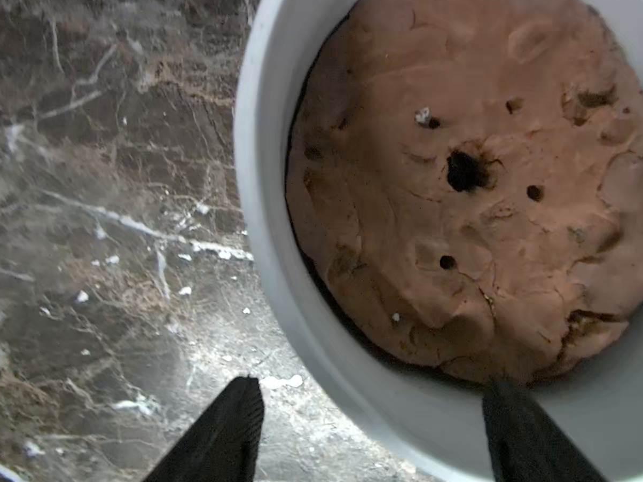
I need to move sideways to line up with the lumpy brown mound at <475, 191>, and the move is four centimetres right.
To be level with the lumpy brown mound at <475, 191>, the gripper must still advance seven centimetres.
